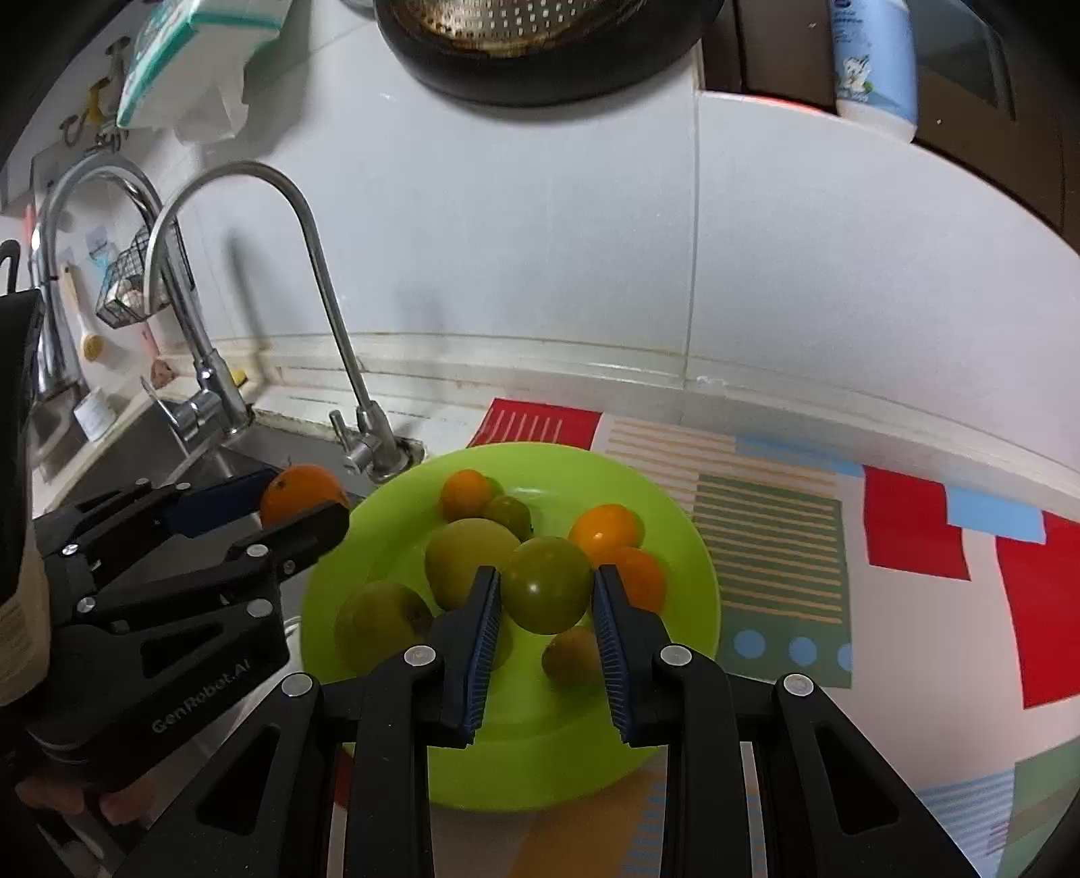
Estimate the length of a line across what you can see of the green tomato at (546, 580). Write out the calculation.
Real span ~ 2.9 cm
Opposite edges: (543, 634), (549, 536)
Span in pixels = sqrt((549 - 543)**2 + (634 - 536)**2) = 98 px
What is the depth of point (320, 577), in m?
0.21
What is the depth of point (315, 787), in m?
0.04
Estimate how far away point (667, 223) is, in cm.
22.0
